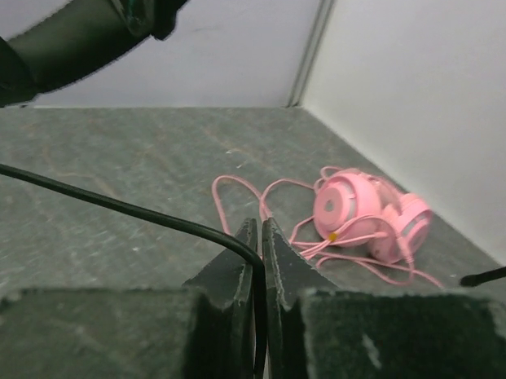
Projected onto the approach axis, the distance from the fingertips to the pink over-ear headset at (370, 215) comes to 17cm.
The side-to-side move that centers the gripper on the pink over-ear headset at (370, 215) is 14cm right.
